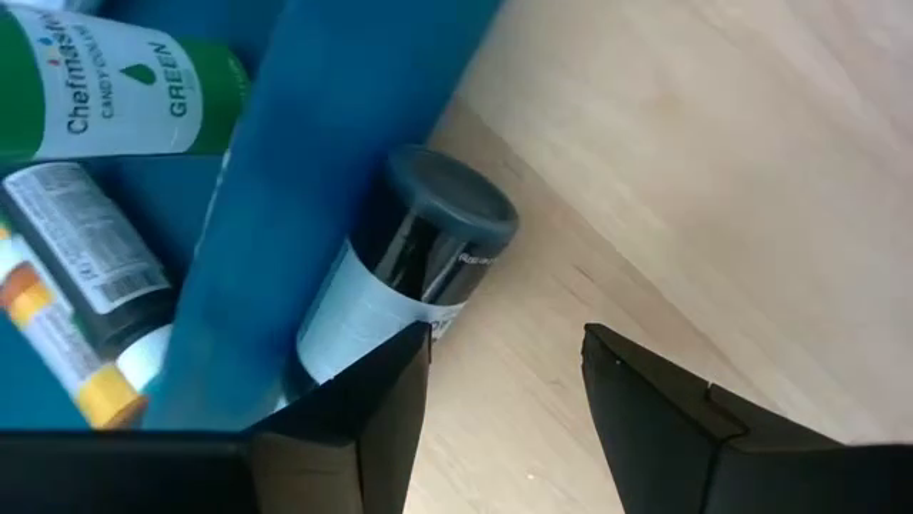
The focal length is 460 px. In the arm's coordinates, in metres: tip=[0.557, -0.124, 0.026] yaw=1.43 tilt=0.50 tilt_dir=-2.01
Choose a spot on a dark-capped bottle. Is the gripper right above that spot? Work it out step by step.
Dark-capped bottle: at (407, 264)
Spot straight below the gripper: (534, 316)
Error right in the picture ≈ -0.019 m
Error up in the picture ≈ 0.019 m
Picture right, in the arm's axes = (cos(yaw), sin(yaw)) = (cos(1.43), sin(1.43)) = (0.140, 0.990)
Picture up, in the arm's axes = (-sin(yaw), cos(yaw)) = (-0.990, 0.140)
Move = error right * picture right + error up * picture up = -0.019 * (0.140, 0.990) + 0.019 * (-0.990, 0.140) = (-0.021, -0.016) m
Goal = tip + move = (0.557, -0.124) + (-0.021, -0.016) = (0.536, -0.140) m
Length of the move = sqrt((-0.021)^2 + (-0.016)^2) = 0.026 m
Lined up (within 0.02 m)? 0.026 >= 0.02, so no
